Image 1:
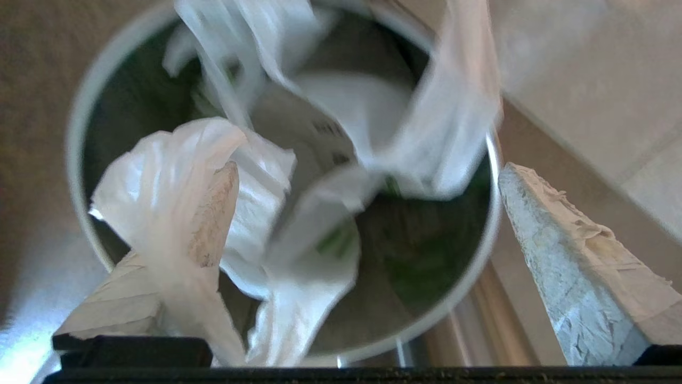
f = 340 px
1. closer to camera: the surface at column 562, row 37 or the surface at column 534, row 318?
surface at column 562, row 37
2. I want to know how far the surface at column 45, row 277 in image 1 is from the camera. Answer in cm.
56
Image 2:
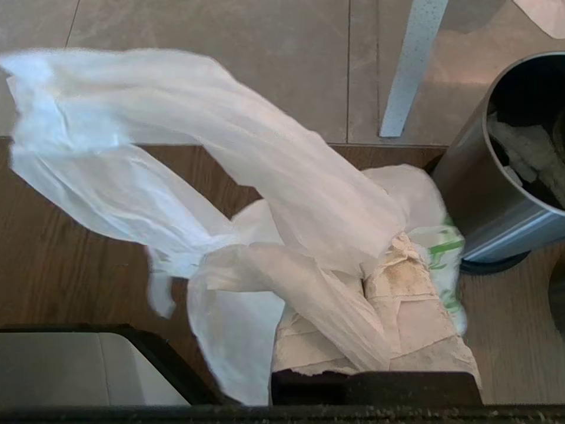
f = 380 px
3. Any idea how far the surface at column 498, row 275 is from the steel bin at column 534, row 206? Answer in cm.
30
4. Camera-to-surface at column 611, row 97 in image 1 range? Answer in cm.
46
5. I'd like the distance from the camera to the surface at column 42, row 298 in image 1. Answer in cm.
58
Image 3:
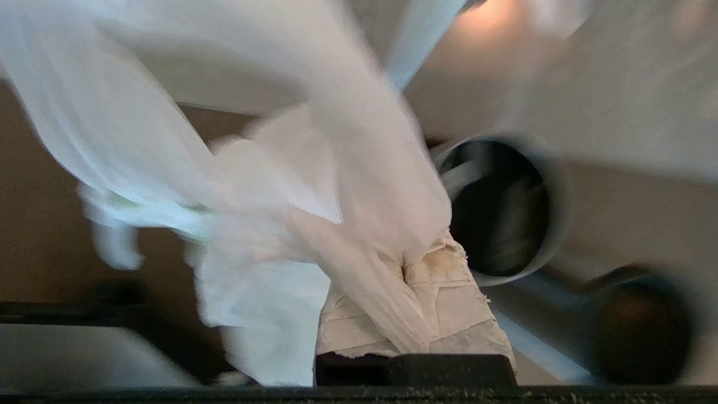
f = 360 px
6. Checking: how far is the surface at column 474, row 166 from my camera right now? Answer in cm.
52
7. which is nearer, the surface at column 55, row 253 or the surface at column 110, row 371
surface at column 110, row 371
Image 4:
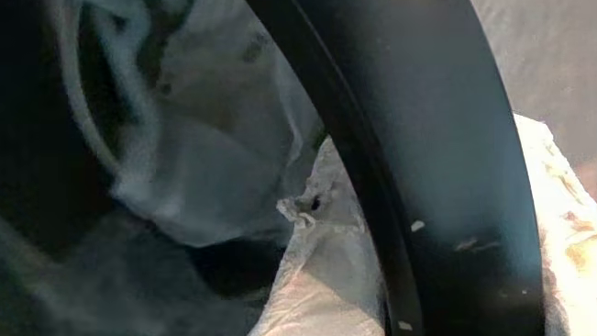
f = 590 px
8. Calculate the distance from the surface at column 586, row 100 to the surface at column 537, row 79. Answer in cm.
8
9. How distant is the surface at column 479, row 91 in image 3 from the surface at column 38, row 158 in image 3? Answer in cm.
90
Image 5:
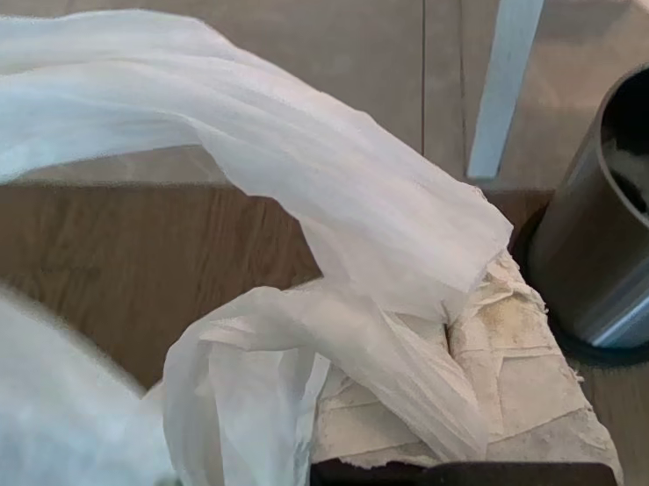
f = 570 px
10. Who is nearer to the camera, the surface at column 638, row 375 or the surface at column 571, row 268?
surface at column 571, row 268
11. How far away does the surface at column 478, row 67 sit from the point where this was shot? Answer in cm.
85
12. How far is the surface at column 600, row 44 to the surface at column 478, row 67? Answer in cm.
21
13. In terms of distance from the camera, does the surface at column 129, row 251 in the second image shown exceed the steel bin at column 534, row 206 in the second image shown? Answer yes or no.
Yes.
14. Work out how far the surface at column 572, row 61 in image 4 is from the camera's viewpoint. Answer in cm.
73
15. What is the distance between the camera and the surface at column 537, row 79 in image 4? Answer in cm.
74
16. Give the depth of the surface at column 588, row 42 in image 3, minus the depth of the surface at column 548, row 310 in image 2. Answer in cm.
22
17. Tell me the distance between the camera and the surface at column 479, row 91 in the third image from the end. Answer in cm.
79
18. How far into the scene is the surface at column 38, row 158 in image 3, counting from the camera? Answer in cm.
70
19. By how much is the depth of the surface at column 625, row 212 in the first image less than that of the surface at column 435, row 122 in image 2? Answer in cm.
15
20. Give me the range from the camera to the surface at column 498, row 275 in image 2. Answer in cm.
63
